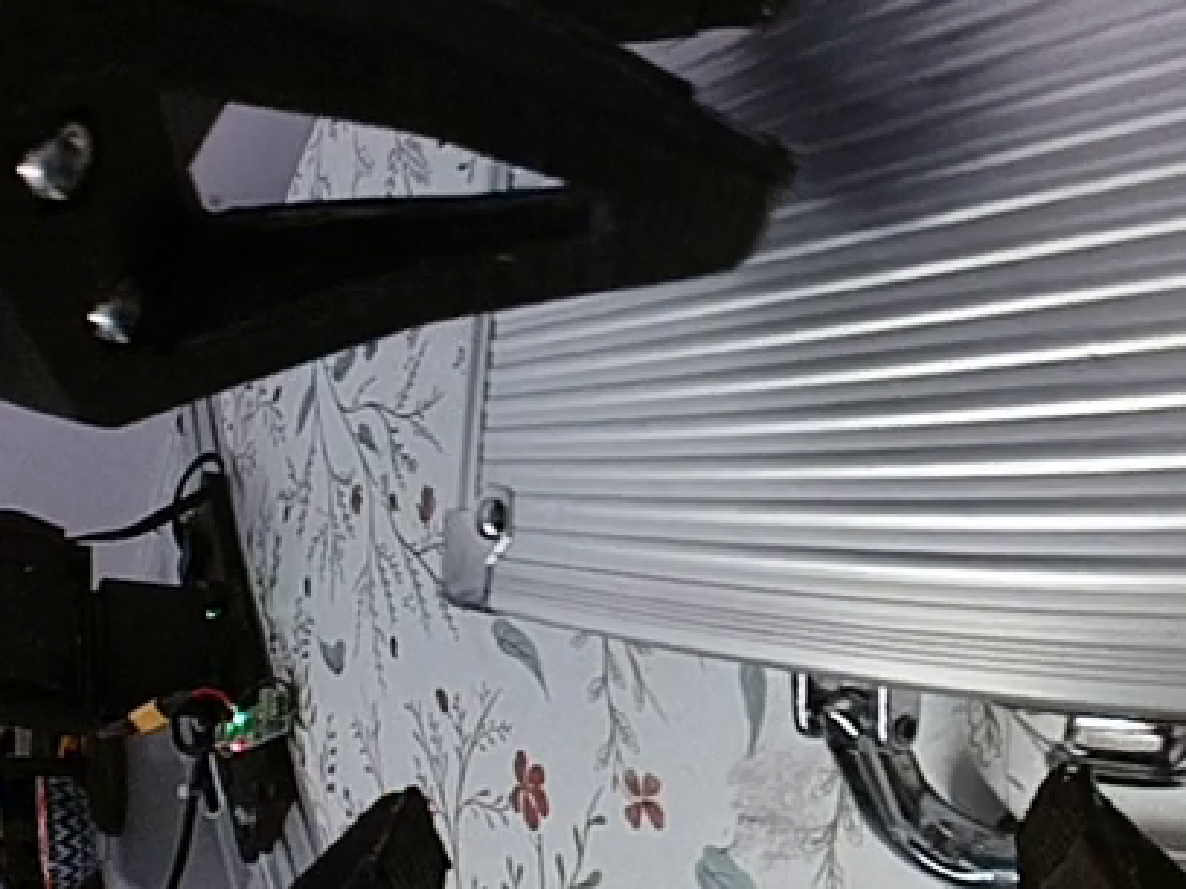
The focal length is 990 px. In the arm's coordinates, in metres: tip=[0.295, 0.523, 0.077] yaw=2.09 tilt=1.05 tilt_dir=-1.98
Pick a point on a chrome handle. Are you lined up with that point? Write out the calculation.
Chrome handle: pixel (893, 797)
Going straight down, the gripper lands at: (756, 836)
Gap right in the picture ≈ -0.016 m (measured parallel to the ground, though from here the point appears right of the landing spot)
Gap up in the picture ≈ -0.002 m
Picture right, in the arm's axes = (cos(yaw), sin(yaw)) = (cos(2.09), sin(2.09)) = (-0.496, 0.868)
Picture up, in the arm's axes = (-sin(yaw), cos(yaw)) = (-0.868, -0.496)
Move = gap right × picture right + gap up × picture up = -0.016 × (-0.496, 0.868) + (-0.002) × (-0.868, -0.496) = (0.010, -0.013) m
Target = tip + move = (0.295, 0.523) + (0.010, -0.013) = (0.305, 0.510) m
Distance to move = √(0.010² + (-0.013)²) = 0.016 m
Lined up (within 0.02 m)? 0.016 < 0.02, so yes
